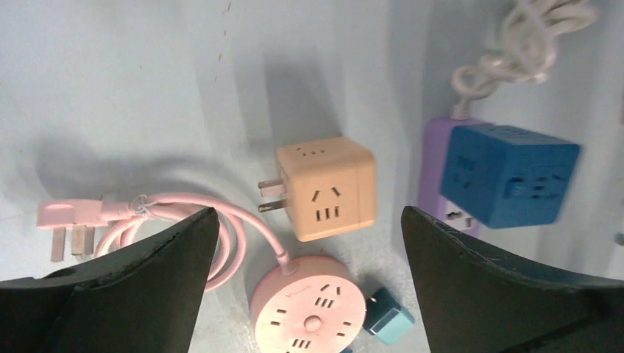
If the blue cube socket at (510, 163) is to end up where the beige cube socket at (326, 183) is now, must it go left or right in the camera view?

Left.

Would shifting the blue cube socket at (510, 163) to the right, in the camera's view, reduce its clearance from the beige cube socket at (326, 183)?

No.

